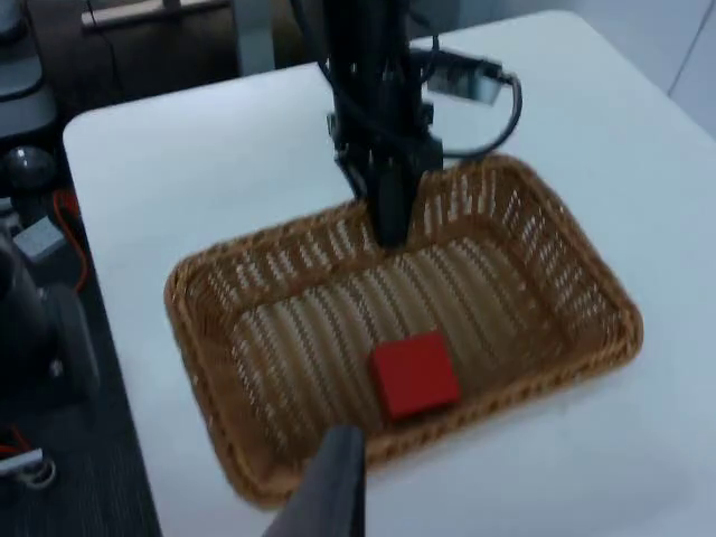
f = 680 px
is the cube over 200mm wide
Reply YES or NO.
NO.
Tell me the distance from the viewpoint to the basket. Use mm. Number only.
562
